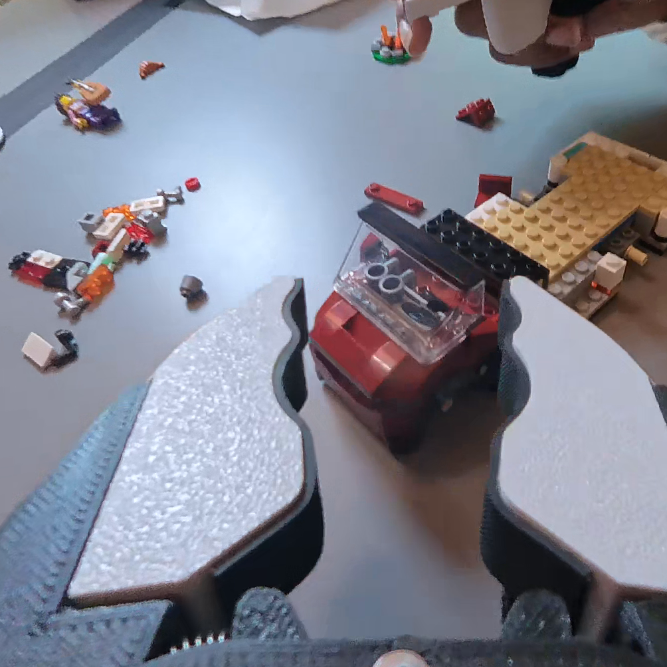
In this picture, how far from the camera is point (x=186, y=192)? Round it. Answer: 12 inches
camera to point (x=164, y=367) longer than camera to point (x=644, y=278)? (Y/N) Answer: N
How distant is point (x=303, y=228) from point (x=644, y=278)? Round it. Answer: 6 inches
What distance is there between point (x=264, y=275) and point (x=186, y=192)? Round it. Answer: 3 inches
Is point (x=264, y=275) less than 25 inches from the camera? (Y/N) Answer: Y
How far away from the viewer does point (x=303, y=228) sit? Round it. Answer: 10 inches
